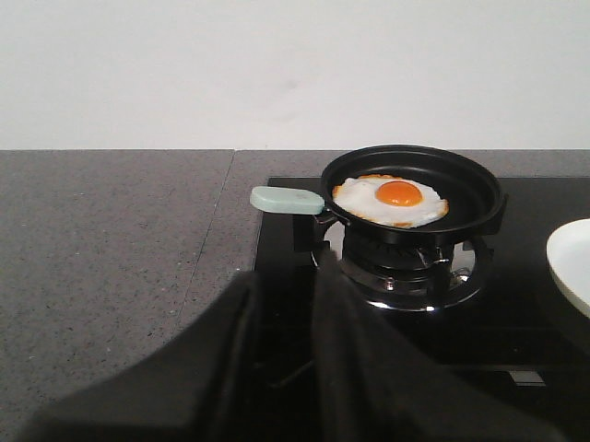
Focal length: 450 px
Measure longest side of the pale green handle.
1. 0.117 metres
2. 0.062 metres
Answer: 2. 0.062 metres
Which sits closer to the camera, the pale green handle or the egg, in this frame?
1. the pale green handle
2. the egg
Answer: 1. the pale green handle
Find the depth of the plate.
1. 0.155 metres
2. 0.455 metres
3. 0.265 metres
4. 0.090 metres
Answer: 2. 0.455 metres
